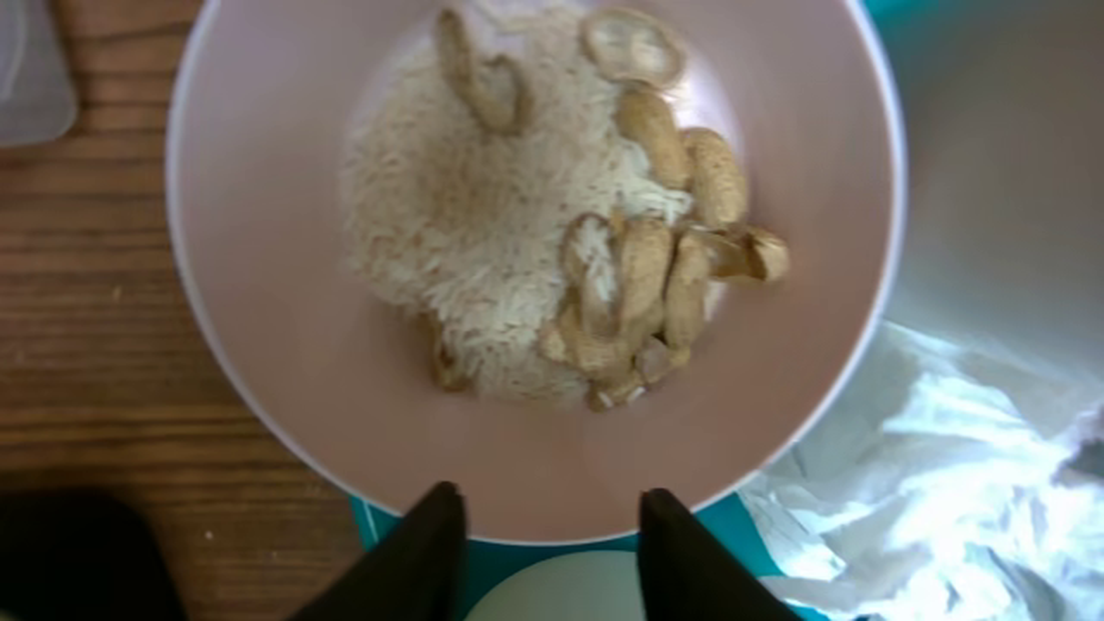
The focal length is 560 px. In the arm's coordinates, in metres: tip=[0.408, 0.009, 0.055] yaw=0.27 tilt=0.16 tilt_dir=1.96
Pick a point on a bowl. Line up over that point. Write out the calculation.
Bowl: at (319, 354)
Where the gripper would land: (554, 392)
Gap right in the image ≈ -0.049 m
Gap up in the image ≈ 0.017 m
Image right, in the arm's axes = (cos(yaw), sin(yaw)) = (cos(0.27), sin(0.27)) = (0.964, 0.267)
Image up, in the arm's axes = (-sin(yaw), cos(yaw)) = (-0.267, 0.964)
Move = gap right · image right + gap up · image up = -0.049 · (0.964, 0.267) + 0.017 · (-0.267, 0.964) = (-0.052, 0.003) m
Target = tip + move = (0.408, 0.009) + (-0.052, 0.003) = (0.356, 0.012) m
Distance to move = √((-0.052)² + 0.003²) = 0.052 m
Lined up before the move (within 0.02 m)? 0.052 ≥ 0.02, so no
